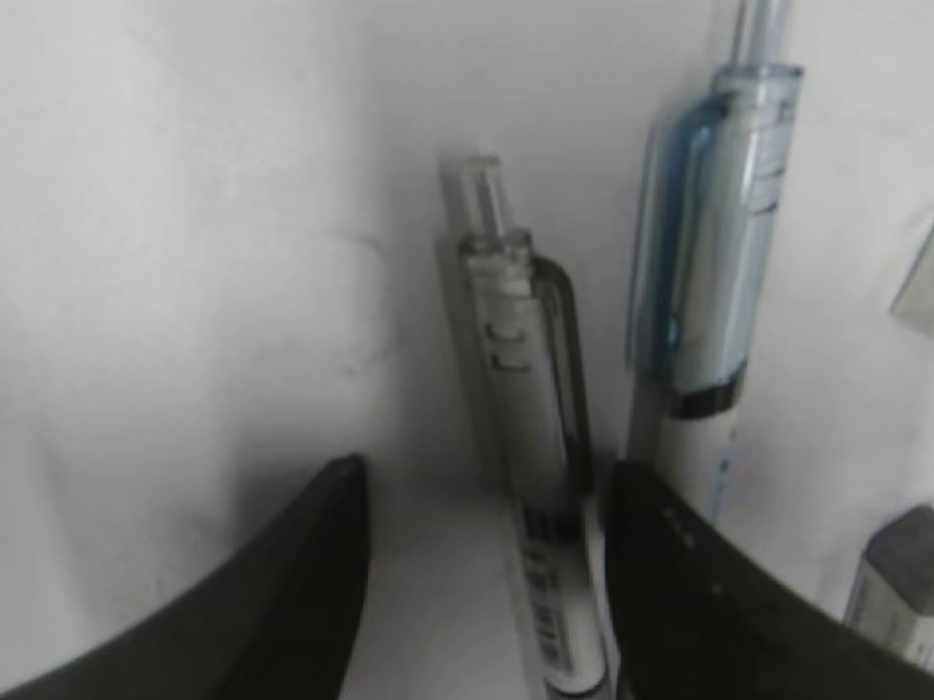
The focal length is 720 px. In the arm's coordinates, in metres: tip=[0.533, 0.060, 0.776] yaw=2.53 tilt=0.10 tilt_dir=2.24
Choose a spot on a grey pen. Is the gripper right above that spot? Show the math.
Grey pen: pixel (534, 394)
Going straight down, the gripper lands at: (480, 509)
Error right in the picture ≈ 0.007 m
Error up in the picture ≈ 0.026 m
Picture right, in the arm's axes = (cos(yaw), sin(yaw)) = (cos(2.53), sin(2.53)) = (-0.819, 0.574)
Picture up, in the arm's axes = (-sin(yaw), cos(yaw)) = (-0.574, -0.819)
Move = error right × picture right + error up × picture up = 0.007 × (-0.819, 0.574) + 0.026 × (-0.574, -0.819) = (-0.021, -0.017) m
New position = tip + move = (0.533, 0.060) + (-0.021, -0.017) = (0.512, 0.043) m
Length of the move = √((-0.021)² + (-0.017)²) = 0.027 m
Lined up (within 0.02 m)? 0.027 ≥ 0.02, so no
